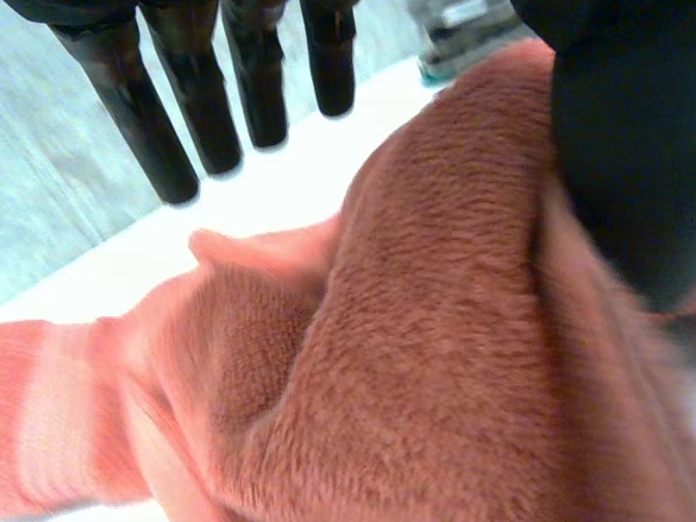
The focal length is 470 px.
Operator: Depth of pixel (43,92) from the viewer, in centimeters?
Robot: 55.5
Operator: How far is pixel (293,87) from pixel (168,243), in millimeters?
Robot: 405
